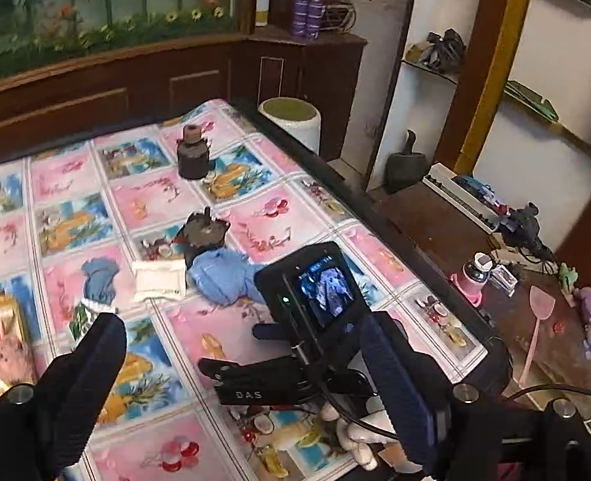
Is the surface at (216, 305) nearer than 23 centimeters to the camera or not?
no
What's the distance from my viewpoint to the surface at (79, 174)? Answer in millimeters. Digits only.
632
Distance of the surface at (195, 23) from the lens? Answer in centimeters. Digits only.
135.0
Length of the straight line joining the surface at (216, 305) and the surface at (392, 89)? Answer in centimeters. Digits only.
129.5
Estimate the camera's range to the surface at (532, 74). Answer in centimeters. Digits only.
108.3
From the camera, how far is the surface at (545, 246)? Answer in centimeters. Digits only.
127.4
